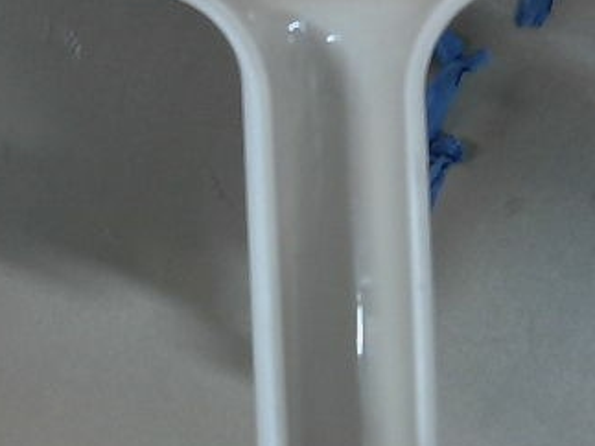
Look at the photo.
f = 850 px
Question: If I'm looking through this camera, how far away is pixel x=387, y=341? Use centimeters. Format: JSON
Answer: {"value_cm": 14.3}

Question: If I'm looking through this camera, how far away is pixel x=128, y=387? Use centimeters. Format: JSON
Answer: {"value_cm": 22.8}

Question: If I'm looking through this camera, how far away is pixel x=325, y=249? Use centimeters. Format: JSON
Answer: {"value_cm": 14.5}

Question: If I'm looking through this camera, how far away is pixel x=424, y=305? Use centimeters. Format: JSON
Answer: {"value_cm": 14.2}

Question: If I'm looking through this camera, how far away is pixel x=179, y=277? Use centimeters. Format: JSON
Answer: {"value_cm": 22.5}

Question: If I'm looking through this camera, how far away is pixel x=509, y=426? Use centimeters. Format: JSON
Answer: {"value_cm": 24.0}

